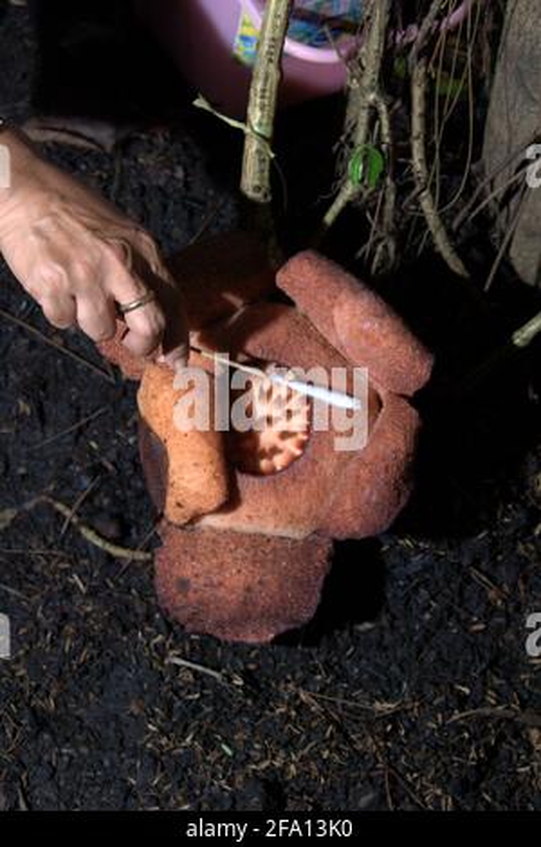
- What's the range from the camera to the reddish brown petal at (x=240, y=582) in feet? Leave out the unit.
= 5
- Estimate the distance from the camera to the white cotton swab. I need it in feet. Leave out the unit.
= 5
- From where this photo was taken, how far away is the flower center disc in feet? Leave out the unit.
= 5
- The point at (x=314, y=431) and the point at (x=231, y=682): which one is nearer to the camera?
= point at (x=314, y=431)
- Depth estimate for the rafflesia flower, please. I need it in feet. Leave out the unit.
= 5
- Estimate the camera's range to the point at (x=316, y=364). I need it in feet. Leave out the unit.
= 5
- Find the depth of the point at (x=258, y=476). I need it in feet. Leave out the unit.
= 4
